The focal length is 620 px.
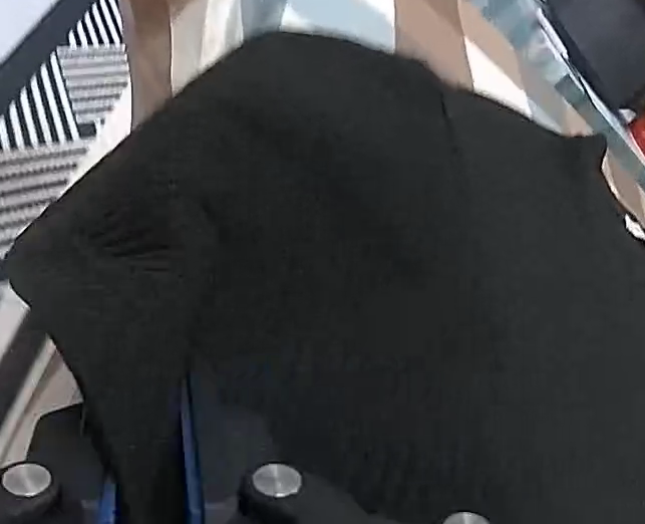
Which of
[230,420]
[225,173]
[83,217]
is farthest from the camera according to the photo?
[225,173]

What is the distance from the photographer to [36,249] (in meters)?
0.12

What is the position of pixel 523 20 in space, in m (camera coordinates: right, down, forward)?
(0.458, -0.491, 1.218)

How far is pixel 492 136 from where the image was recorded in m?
0.30

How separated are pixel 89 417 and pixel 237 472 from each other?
0.086 feet

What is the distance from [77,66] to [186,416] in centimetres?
90.0

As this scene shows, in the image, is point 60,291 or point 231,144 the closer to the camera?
point 60,291

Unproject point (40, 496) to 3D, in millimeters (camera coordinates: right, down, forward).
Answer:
(-35, 32, 72)

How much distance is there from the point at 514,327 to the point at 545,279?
0.164 ft

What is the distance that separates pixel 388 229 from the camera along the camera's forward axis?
203 mm

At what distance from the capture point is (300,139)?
7.59 inches

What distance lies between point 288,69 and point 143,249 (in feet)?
0.35

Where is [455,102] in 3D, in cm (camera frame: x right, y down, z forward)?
(6.8, -7.5, 29.3)

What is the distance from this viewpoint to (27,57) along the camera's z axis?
80.4 cm

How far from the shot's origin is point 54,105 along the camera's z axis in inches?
31.51

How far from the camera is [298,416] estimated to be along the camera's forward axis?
145mm

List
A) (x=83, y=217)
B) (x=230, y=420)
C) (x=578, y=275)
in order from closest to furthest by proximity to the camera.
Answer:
(x=230, y=420)
(x=83, y=217)
(x=578, y=275)

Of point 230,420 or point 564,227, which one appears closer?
point 230,420

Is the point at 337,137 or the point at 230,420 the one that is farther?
the point at 337,137

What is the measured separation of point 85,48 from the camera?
2.920ft

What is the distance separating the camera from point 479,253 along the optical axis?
237 mm

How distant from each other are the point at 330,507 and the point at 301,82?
160mm
